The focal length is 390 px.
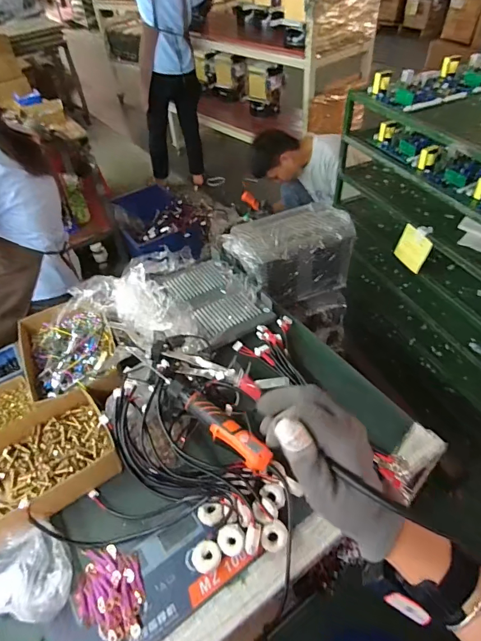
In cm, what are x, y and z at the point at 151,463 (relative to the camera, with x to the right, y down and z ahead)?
(-15.9, 25.5, 70.2)

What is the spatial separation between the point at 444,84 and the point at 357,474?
1.229 meters

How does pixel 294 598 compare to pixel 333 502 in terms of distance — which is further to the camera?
pixel 294 598

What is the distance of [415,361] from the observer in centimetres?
135.0

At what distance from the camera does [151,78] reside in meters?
2.270

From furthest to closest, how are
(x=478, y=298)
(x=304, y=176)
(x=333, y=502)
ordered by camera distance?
1. (x=304, y=176)
2. (x=478, y=298)
3. (x=333, y=502)

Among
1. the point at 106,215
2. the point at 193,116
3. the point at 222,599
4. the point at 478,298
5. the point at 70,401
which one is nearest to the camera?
the point at 222,599

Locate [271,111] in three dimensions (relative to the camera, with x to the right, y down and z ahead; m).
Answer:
(0.203, -1.385, 2.614)

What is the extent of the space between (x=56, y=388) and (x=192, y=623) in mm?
510

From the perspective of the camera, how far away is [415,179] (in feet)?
3.262

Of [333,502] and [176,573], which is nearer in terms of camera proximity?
[333,502]

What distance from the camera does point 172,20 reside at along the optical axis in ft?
7.017

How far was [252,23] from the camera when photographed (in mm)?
2325

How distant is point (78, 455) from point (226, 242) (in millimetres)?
628

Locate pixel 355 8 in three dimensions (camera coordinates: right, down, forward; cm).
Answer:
(55.7, -150.7, 190.4)

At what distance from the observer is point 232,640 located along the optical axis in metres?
0.841

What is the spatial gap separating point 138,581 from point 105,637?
0.248 ft

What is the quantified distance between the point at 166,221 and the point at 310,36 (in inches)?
44.80

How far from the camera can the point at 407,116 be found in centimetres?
98.7

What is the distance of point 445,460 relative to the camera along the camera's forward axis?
4.390ft

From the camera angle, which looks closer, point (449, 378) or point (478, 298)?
point (478, 298)

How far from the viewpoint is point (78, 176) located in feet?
8.288

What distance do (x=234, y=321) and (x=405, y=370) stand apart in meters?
0.839
